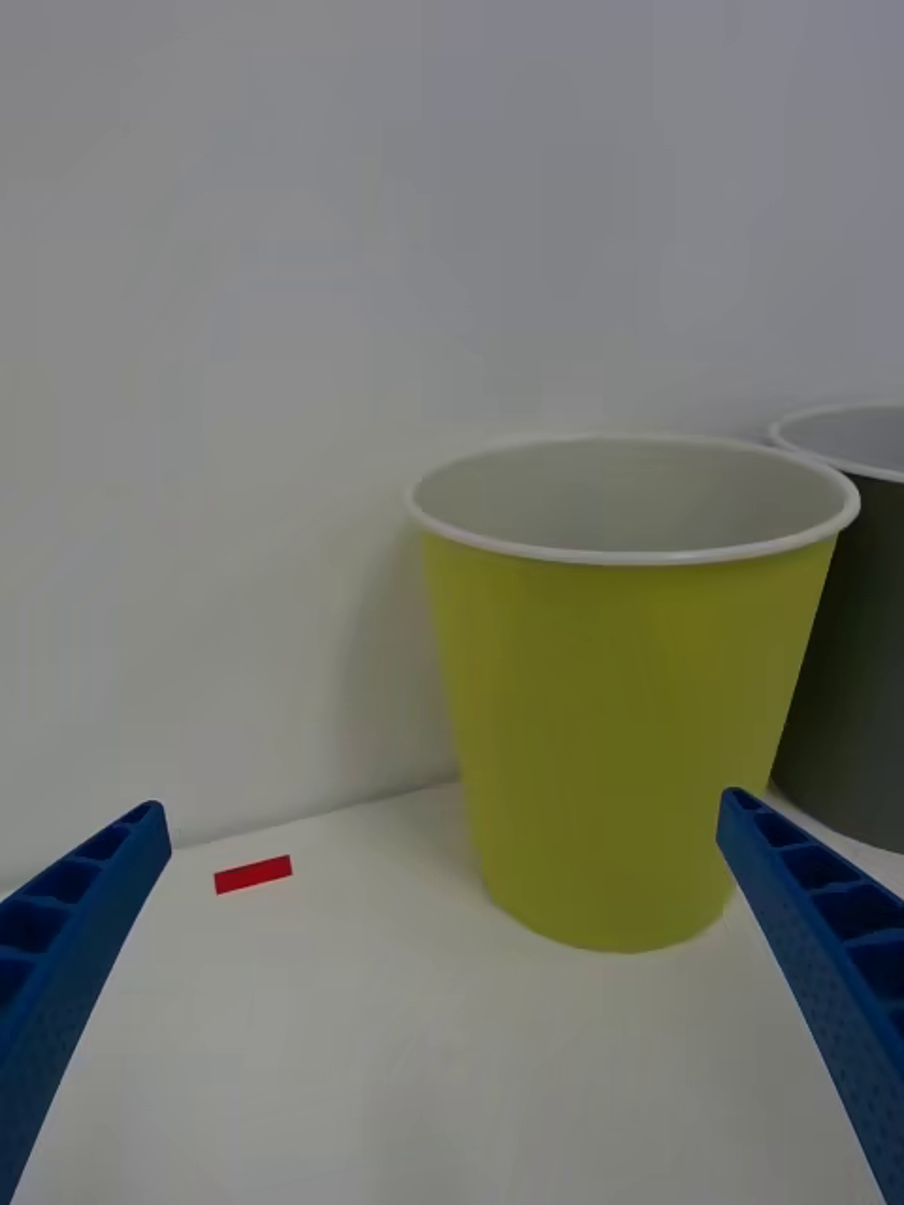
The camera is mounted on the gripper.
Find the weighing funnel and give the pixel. I can't find the weighing funnel in this picture.
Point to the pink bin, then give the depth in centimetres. I don't see the pink bin anywhere in the frame.
Tell me if the light green bin @ (x=624, y=735) is wider than 13 cm. yes
